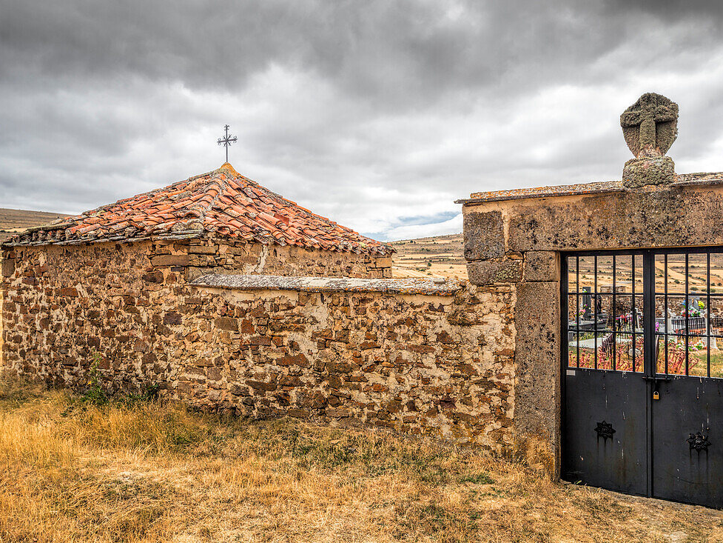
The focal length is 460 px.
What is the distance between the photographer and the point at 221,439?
518 cm

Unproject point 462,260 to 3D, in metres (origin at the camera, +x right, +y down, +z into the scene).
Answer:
(9.49, -1.03, 42.51)

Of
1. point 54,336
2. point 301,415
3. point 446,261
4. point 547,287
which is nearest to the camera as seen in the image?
point 547,287

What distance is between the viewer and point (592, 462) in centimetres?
452

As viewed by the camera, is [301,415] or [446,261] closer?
[301,415]

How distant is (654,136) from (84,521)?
227 inches

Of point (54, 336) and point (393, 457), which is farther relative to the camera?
point (54, 336)

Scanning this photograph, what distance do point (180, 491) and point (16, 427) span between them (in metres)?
2.43

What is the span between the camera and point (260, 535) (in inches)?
135

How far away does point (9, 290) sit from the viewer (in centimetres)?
794

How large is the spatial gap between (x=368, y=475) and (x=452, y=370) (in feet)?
4.46

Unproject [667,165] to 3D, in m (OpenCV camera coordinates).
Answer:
(2.79, -0.96, 4.11)

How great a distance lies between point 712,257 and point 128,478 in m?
5.69

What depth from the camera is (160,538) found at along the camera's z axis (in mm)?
3250

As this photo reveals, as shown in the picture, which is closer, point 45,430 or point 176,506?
point 176,506

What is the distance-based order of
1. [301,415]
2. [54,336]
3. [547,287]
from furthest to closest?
[54,336]
[301,415]
[547,287]

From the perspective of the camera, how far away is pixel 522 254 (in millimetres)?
4597

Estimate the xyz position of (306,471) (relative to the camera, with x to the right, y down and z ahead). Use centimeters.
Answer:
(-53, 194, 443)

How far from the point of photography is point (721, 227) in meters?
3.92

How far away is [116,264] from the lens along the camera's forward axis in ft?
21.6

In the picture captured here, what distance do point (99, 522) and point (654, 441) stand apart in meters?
4.80

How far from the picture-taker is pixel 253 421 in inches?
226

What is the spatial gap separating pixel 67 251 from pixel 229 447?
4330 millimetres
